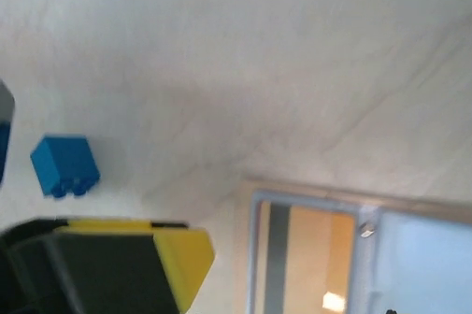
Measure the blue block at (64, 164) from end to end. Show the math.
Real span ≈ 4.9 cm
Edges: (54, 135), (75, 195)
Apparent span = sqrt((75 - 54)^2 + (195 - 135)^2) = 64 px
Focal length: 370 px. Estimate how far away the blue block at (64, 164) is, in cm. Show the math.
Distance from the camera = focal length * real span / apparent span = 370 * 4.9 / 64 = 28.3 cm
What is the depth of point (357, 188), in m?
0.182
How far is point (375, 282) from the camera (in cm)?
17.6
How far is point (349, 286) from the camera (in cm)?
18.3
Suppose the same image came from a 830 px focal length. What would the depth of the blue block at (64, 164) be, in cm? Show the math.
Distance from the camera = focal length * real span / apparent span = 830 * 4.9 / 64 = 63.5 cm
